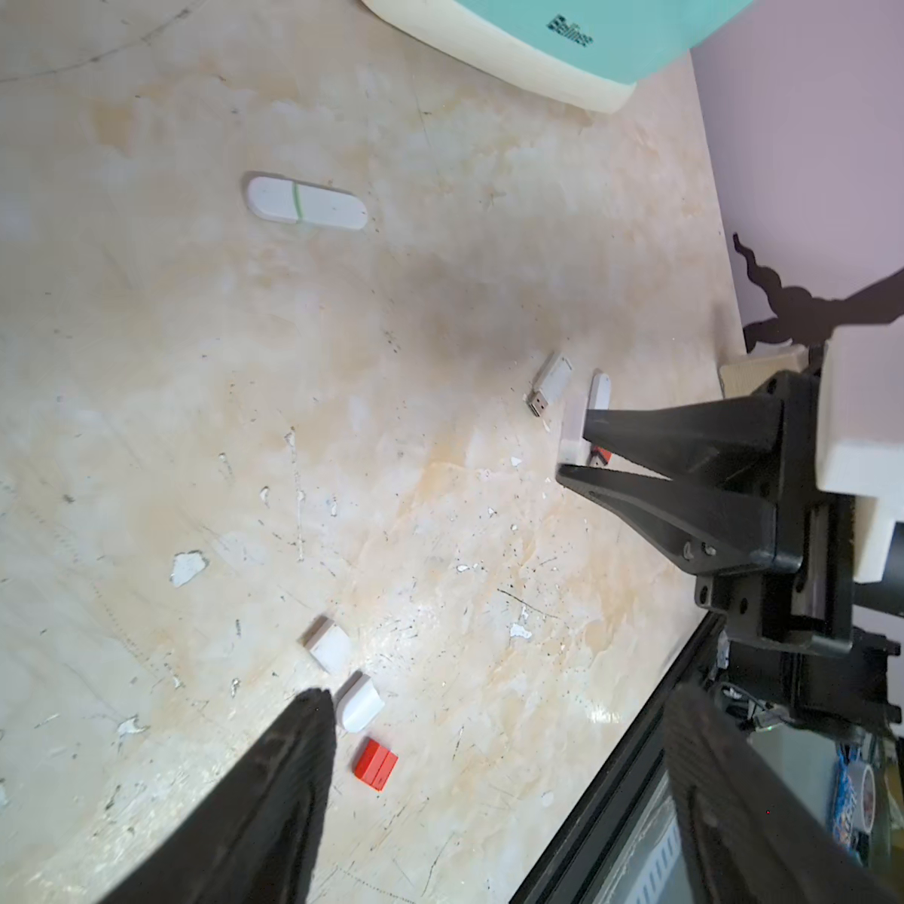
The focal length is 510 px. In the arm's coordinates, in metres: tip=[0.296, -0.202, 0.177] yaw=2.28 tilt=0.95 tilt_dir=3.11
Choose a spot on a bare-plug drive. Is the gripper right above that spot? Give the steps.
Bare-plug drive: at (550, 386)
Going straight down, the gripper lands at: (226, 613)
Gap right in the image ~ 0.206 m
Gap up in the image ~ 0.129 m
Image right, in the arm's axes = (cos(yaw), sin(yaw)) = (cos(2.28), sin(2.28)) = (-0.651, 0.759)
Image up, in the arm's axes = (-sin(yaw), cos(yaw)) = (-0.759, -0.651)
Move = gap right * image right + gap up * image up = 0.206 * (-0.651, 0.759) + 0.129 * (-0.759, -0.651) = (-0.232, 0.072) m
Target = tip + move = (0.296, -0.202) + (-0.232, 0.072) = (0.064, -0.130) m
Distance to move = sqrt((-0.232)**2 + 0.072**2) = 0.243 m
Lined up (within 0.02 m)? 0.243 >= 0.02, so no
